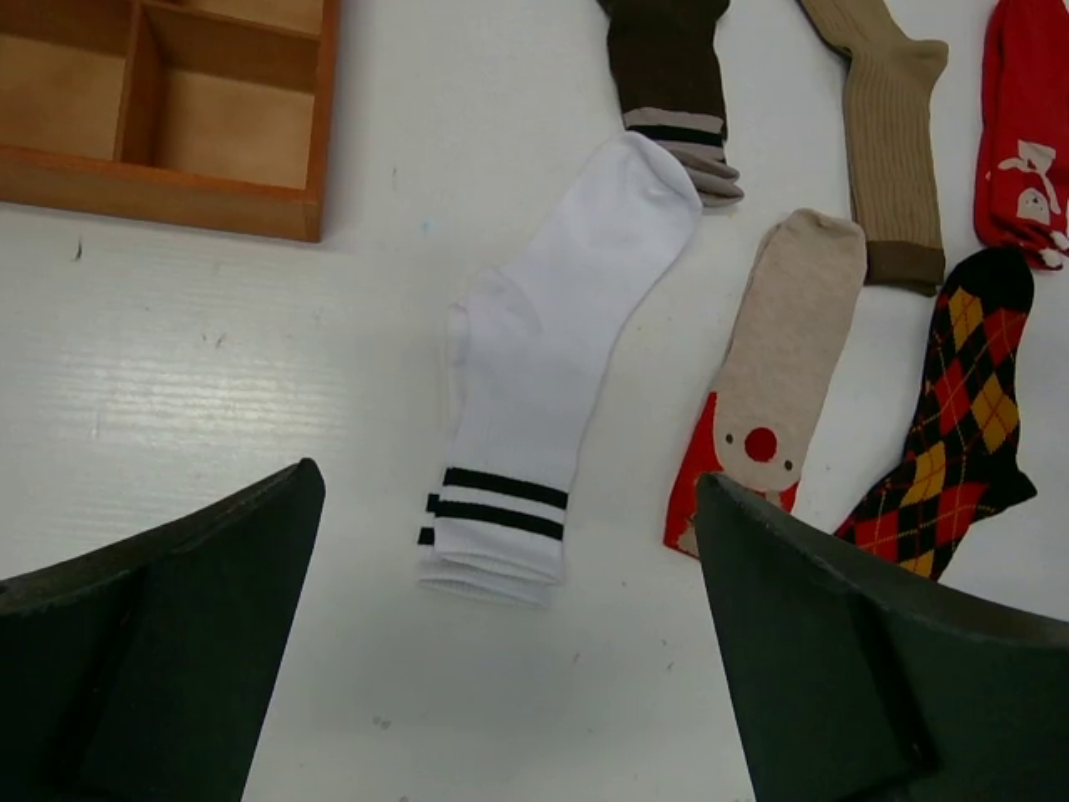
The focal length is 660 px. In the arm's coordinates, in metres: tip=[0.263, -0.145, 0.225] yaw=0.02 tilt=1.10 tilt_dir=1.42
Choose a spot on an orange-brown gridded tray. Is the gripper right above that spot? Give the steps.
Orange-brown gridded tray: pixel (169, 186)
Spot straight below the gripper: (392, 509)
Gap right in the picture ≈ -0.116 m
Gap up in the picture ≈ 0.143 m
Picture right, in the arm's axes = (cos(yaw), sin(yaw)) = (cos(0.02), sin(0.02)) = (1.000, 0.020)
Picture up, in the arm's axes = (-sin(yaw), cos(yaw)) = (-0.020, 1.000)
Move = gap right · picture right + gap up · picture up = -0.116 · (1.000, 0.020) + 0.143 · (-0.020, 1.000) = (-0.119, 0.141) m
Goal = tip + move = (0.263, -0.145) + (-0.119, 0.141) = (0.144, -0.004) m
Distance to move = √((-0.119)² + 0.141²) = 0.185 m
Lined up (within 0.02 m)? 0.185 ≥ 0.02, so no
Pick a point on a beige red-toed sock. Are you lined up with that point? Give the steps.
Beige red-toed sock: pixel (769, 376)
Spot straight below the gripper: (392, 509)
Gap right in the picture ≈ 0.230 m
Gap up in the picture ≈ 0.088 m
Picture right, in the arm's axes = (cos(yaw), sin(yaw)) = (cos(0.02), sin(0.02)) = (1.000, 0.020)
Picture up, in the arm's axes = (-sin(yaw), cos(yaw)) = (-0.020, 1.000)
Move = gap right · picture right + gap up · picture up = 0.230 · (1.000, 0.020) + 0.088 · (-0.020, 1.000) = (0.228, 0.093) m
Goal = tip + move = (0.263, -0.145) + (0.228, 0.093) = (0.491, -0.052) m
Distance to move = √(0.228² + 0.093²) = 0.246 m
Lined up (within 0.02 m)? 0.246 ≥ 0.02, so no
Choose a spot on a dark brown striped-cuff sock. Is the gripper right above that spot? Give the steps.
Dark brown striped-cuff sock: pixel (668, 69)
Spot straight below the gripper: (392, 509)
Gap right in the picture ≈ 0.161 m
Gap up in the picture ≈ 0.292 m
Picture right, in the arm's axes = (cos(yaw), sin(yaw)) = (cos(0.02), sin(0.02)) = (1.000, 0.020)
Picture up, in the arm's axes = (-sin(yaw), cos(yaw)) = (-0.020, 1.000)
Move = gap right · picture right + gap up · picture up = 0.161 · (1.000, 0.020) + 0.292 · (-0.020, 1.000) = (0.155, 0.295) m
Goal = tip + move = (0.263, -0.145) + (0.155, 0.295) = (0.418, 0.150) m
Distance to move = √(0.155² + 0.295²) = 0.333 m
Lined up (within 0.02 m)? 0.333 ≥ 0.02, so no
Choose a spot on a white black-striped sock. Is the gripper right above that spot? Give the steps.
White black-striped sock: pixel (543, 351)
Spot straight below the gripper: (392, 509)
Gap right in the picture ≈ 0.081 m
Gap up in the picture ≈ 0.092 m
Picture right, in the arm's axes = (cos(yaw), sin(yaw)) = (cos(0.02), sin(0.02)) = (1.000, 0.020)
Picture up, in the arm's axes = (-sin(yaw), cos(yaw)) = (-0.020, 1.000)
Move = gap right · picture right + gap up · picture up = 0.081 · (1.000, 0.020) + 0.092 · (-0.020, 1.000) = (0.079, 0.094) m
Goal = tip + move = (0.263, -0.145) + (0.079, 0.094) = (0.342, -0.051) m
Distance to move = √(0.079² + 0.094²) = 0.123 m
Lined up (within 0.02 m)? 0.123 ≥ 0.02, so no
